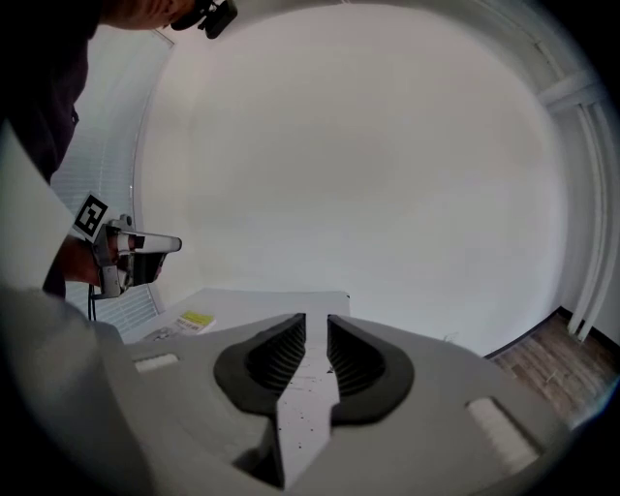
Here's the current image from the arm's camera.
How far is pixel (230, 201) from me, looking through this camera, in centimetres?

57.0 centimetres.

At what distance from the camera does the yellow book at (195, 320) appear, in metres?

The camera is 0.404 metres from the yellow book at (195, 320).

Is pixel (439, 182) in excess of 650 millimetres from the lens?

no

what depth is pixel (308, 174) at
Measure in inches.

Roughly 18.9 inches from the viewpoint.

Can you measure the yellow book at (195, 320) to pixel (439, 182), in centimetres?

The distance is about 98.1 centimetres.

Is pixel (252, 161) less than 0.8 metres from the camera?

yes

